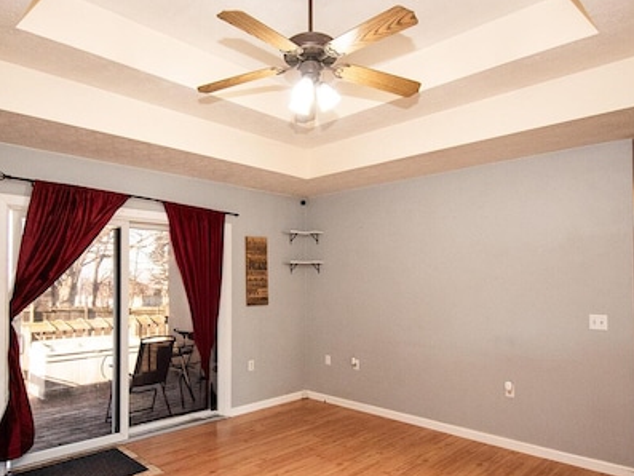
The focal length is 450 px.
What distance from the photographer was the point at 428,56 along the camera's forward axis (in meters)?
3.29

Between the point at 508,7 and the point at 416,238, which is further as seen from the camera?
the point at 416,238

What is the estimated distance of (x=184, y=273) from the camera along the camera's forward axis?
14.7 feet

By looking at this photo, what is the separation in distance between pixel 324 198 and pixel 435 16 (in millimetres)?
2962

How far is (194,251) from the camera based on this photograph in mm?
4551

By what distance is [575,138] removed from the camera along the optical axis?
363 centimetres

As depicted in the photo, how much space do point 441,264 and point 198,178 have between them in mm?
2652

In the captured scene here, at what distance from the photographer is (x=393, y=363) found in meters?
4.82

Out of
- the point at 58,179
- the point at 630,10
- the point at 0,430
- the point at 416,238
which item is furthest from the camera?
the point at 416,238

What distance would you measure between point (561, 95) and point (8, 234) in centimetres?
421

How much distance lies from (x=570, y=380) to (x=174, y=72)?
3881 millimetres

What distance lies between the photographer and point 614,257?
3614 mm

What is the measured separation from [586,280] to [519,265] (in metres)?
0.52

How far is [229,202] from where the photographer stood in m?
4.99

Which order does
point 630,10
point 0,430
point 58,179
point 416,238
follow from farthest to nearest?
point 416,238, point 58,179, point 0,430, point 630,10

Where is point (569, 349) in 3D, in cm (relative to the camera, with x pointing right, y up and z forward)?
(207, -93, 375)

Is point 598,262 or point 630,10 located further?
point 598,262

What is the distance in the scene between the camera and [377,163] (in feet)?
14.0

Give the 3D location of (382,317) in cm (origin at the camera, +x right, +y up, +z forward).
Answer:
(72, -89, 497)

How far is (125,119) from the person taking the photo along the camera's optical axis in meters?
3.35

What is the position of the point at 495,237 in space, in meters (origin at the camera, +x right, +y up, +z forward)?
(1.63, -0.01, 4.23)

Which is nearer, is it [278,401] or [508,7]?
[508,7]

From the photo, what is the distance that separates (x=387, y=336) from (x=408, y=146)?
2.08 meters
